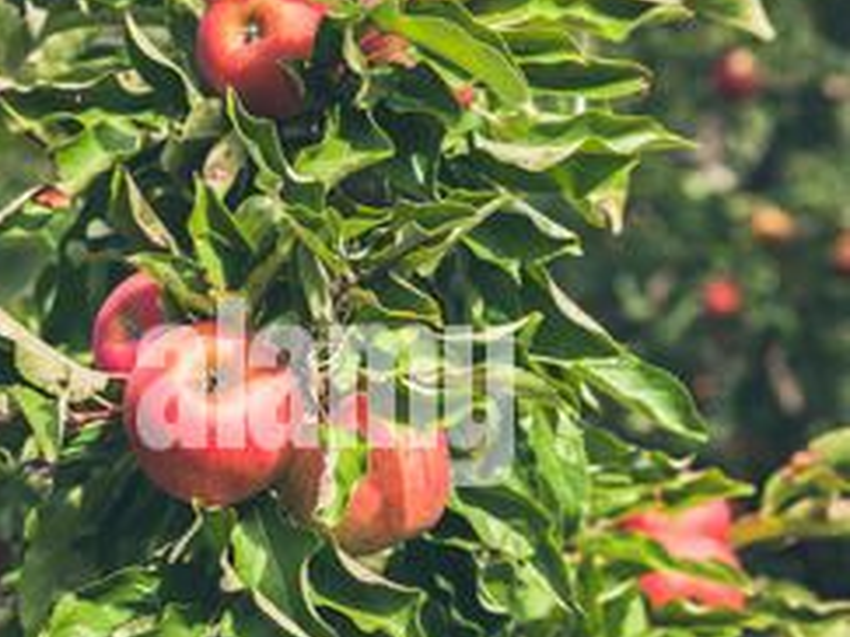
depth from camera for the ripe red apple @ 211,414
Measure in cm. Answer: approx. 95.4 cm
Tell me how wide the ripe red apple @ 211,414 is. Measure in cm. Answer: approx. 7.4 cm
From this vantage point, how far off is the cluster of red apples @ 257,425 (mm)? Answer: approx. 967 mm
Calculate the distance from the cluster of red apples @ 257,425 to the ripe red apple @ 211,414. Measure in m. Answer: approx. 0.023 m
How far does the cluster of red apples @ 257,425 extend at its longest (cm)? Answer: approx. 16.4 cm
